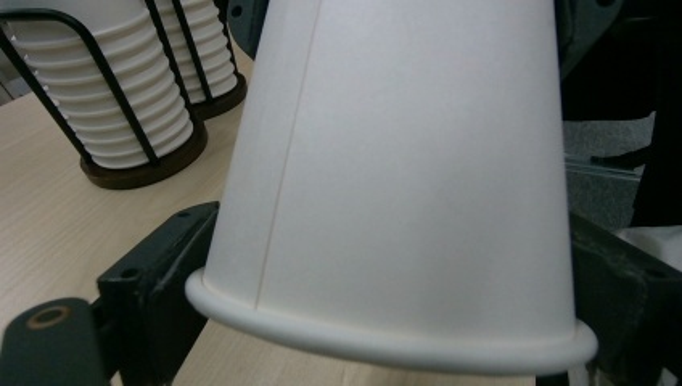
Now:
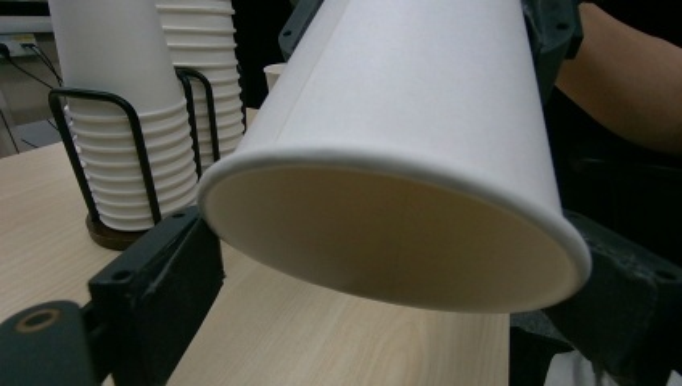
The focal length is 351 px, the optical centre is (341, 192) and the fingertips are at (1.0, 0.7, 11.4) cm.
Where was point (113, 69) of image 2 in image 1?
out of view
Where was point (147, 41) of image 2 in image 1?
out of view
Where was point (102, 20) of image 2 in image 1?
out of view
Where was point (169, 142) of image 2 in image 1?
[140, 63]
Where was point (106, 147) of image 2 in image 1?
[70, 78]
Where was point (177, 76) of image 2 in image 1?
out of view
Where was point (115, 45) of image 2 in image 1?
out of view
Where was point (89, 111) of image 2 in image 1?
[37, 37]
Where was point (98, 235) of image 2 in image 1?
[95, 177]
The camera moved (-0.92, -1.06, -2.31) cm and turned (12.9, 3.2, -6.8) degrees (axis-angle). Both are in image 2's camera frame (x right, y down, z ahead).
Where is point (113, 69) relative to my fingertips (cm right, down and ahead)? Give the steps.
Same point in image 1: out of view, so can't triangulate
Depth ~ 22.2 cm
Right of the camera ~ -14.6 cm
Down from the camera ~ -7.9 cm
From the fingertips = (right, down, depth) - fingertips = (-14.6, -7.9, 22.2) - (1.0, 0.7, 11.4) = (-15.6, -8.6, 10.8) cm
Is that point where the fingertips would close? no
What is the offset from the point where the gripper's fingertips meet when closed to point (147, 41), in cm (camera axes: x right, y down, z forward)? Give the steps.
Same point in image 1: out of view, so can't triangulate
Depth ~ 23.0 cm
Right of the camera ~ -12.9 cm
Down from the camera ~ -10.1 cm
From the fingertips = (right, down, depth) - fingertips = (-12.9, -10.1, 23.0) - (1.0, 0.7, 11.4) = (-13.9, -10.8, 11.6) cm
Is that point where the fingertips would close? no
